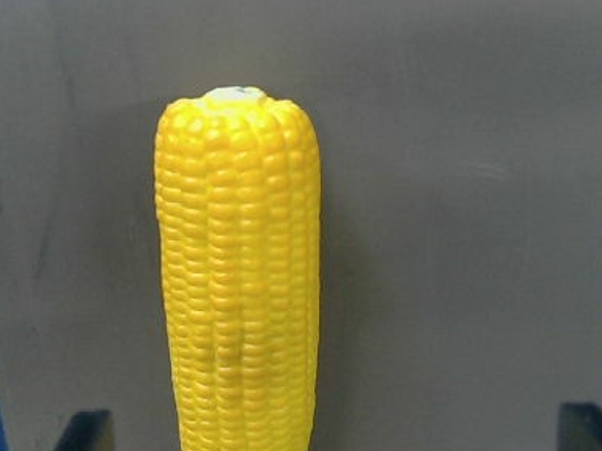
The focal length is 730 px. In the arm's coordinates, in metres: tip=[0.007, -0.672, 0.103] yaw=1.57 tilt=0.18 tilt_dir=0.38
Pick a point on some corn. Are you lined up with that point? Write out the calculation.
Corn: at (234, 159)
Going straight down, the gripper lands at: (302, 308)
Gap right in the image ~ -0.019 m
Gap up in the image ~ 0.048 m
Image right, in the arm's axes = (cos(yaw), sin(yaw)) = (cos(1.57), sin(1.57)) = (0.001, 1.000)
Image up, in the arm's axes = (-sin(yaw), cos(yaw)) = (-1.000, 0.001)
Move = gap right * image right + gap up * image up = -0.019 * (0.001, 1.000) + 0.048 * (-1.000, 0.001) = (-0.048, -0.019) m
Target = tip + move = (0.007, -0.672) + (-0.048, -0.019) = (-0.041, -0.691) m
Length of the move = sqrt((-0.048)**2 + (-0.019)**2) = 0.052 m
Lined up (within 0.02 m)? 0.052 >= 0.02, so no
